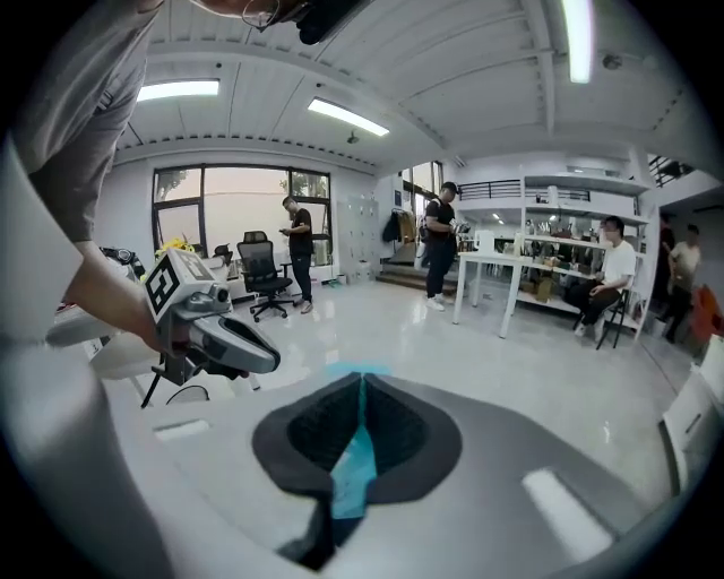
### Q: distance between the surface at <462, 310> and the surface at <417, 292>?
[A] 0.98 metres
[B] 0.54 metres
[A]

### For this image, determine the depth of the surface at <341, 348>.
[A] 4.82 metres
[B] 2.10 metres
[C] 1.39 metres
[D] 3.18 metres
[C]

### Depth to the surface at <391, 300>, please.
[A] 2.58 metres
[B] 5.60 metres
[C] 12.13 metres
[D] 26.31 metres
[A]

